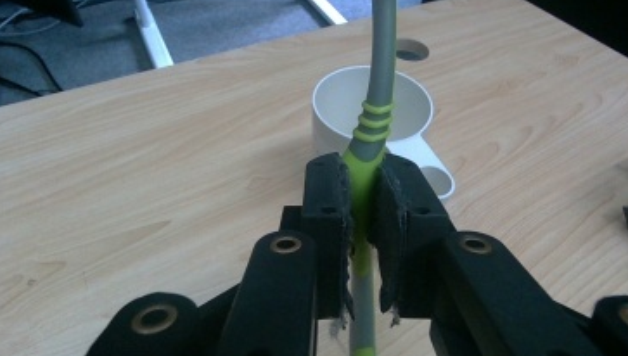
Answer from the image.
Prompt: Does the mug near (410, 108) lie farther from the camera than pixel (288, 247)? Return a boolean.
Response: True

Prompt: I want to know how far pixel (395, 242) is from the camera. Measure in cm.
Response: Its depth is about 8.2 cm.

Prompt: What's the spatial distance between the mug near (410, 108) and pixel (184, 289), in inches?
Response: Somewhere around 7.7 in.

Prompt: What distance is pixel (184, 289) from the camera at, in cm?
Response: It's roughly 25.2 cm from the lens.

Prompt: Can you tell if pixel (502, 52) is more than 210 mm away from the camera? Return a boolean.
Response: True

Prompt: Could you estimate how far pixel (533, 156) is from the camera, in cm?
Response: About 34.6 cm.

